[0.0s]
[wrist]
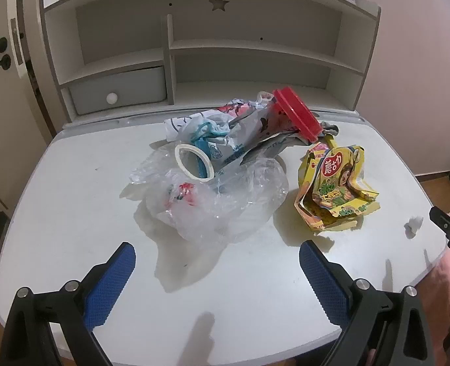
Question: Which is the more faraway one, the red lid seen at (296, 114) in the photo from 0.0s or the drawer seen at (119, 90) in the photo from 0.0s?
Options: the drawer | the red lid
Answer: the drawer

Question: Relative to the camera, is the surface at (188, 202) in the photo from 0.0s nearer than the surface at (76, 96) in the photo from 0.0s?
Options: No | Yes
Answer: Yes

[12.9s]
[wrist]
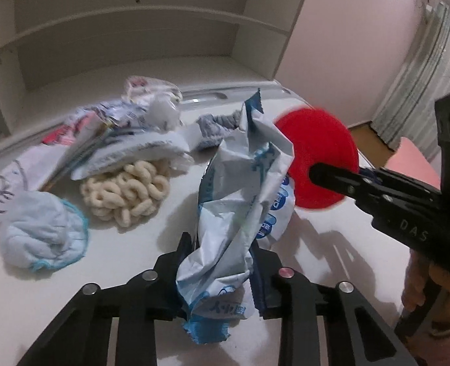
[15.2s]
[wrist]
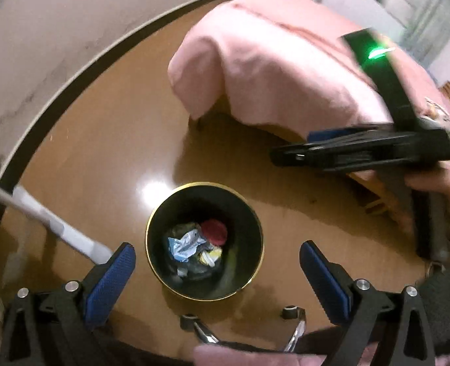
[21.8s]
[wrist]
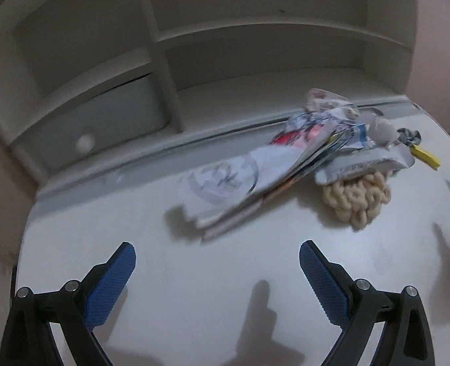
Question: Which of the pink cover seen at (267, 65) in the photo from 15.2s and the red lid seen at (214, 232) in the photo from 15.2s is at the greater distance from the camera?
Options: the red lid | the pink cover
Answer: the red lid

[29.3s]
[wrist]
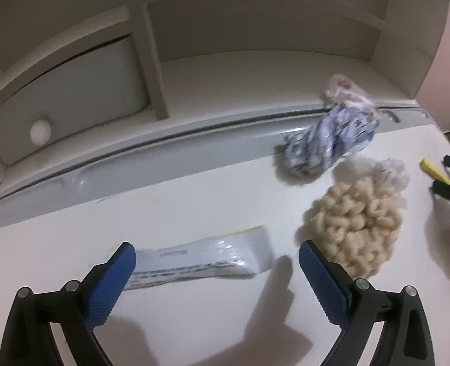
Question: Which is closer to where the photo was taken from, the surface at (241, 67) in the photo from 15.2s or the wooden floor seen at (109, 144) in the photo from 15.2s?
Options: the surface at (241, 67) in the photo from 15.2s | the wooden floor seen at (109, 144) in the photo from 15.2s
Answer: the surface at (241, 67) in the photo from 15.2s

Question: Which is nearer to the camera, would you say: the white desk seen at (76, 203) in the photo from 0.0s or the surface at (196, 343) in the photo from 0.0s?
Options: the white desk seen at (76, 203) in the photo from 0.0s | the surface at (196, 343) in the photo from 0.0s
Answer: the surface at (196, 343) in the photo from 0.0s

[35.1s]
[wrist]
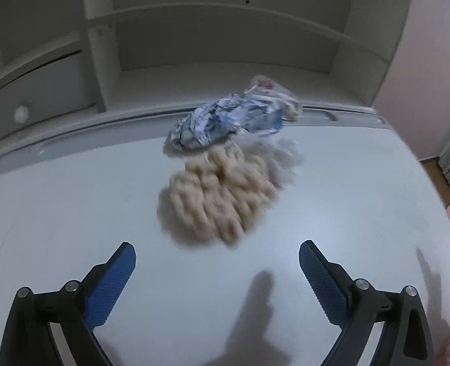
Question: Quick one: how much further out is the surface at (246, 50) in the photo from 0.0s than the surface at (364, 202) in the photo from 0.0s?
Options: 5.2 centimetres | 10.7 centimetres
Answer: 10.7 centimetres

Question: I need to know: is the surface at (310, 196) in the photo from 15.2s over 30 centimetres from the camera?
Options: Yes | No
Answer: Yes

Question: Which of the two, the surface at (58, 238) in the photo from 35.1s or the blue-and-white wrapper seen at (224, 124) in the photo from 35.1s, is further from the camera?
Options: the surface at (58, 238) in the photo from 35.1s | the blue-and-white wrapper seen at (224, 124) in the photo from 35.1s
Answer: the blue-and-white wrapper seen at (224, 124) in the photo from 35.1s

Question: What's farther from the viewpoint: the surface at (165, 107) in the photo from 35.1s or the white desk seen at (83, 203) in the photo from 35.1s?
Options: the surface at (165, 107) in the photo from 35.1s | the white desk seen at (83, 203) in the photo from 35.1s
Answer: the surface at (165, 107) in the photo from 35.1s

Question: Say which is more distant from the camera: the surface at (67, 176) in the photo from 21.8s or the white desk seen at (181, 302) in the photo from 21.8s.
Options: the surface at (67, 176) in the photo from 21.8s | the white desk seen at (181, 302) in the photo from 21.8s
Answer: the surface at (67, 176) in the photo from 21.8s

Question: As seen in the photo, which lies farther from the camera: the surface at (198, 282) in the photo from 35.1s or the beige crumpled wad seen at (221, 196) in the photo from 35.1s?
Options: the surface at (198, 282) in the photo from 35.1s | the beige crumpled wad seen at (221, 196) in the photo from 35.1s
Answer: the beige crumpled wad seen at (221, 196) in the photo from 35.1s

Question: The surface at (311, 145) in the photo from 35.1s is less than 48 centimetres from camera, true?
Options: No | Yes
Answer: Yes

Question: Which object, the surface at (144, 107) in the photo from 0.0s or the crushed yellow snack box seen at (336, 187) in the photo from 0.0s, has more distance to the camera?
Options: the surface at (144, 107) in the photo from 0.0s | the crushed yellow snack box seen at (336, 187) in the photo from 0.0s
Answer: the surface at (144, 107) in the photo from 0.0s

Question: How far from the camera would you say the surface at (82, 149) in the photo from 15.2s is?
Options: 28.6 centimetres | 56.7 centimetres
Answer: 56.7 centimetres

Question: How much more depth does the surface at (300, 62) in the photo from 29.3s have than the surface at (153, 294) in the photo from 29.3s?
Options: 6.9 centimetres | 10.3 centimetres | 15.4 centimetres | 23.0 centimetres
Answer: 15.4 centimetres

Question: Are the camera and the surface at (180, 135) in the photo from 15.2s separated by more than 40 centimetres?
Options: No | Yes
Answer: Yes

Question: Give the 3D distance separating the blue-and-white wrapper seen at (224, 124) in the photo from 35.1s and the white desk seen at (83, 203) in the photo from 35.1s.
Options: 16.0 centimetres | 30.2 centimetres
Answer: 16.0 centimetres

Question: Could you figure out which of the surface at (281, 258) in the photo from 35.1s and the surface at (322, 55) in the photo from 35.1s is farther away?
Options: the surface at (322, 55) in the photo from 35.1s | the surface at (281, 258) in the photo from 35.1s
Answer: the surface at (322, 55) in the photo from 35.1s

